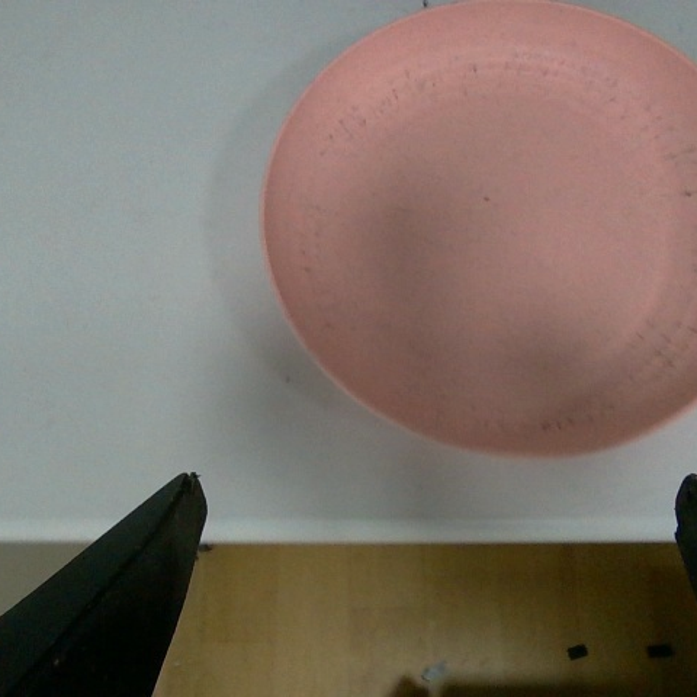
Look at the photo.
the pink plate located at (520, 219) fingertip range	20.7 centimeters
